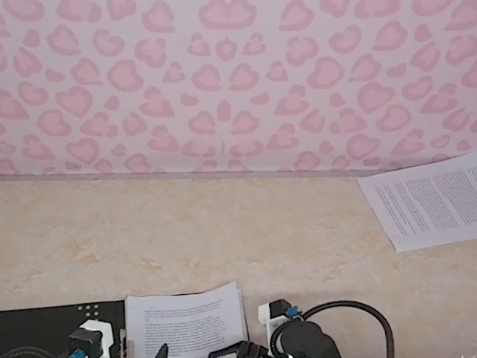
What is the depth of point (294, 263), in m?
1.088
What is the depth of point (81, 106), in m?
1.124
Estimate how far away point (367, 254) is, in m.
1.104
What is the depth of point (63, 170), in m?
1.262
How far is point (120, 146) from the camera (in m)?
1.212
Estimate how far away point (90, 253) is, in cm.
110.4
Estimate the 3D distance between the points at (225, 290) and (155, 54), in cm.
46.2
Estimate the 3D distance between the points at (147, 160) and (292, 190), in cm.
32.9
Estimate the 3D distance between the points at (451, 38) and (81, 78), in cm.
70.2
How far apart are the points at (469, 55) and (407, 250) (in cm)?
38.8
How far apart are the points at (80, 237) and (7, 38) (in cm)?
40.0
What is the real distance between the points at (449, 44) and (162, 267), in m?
0.685
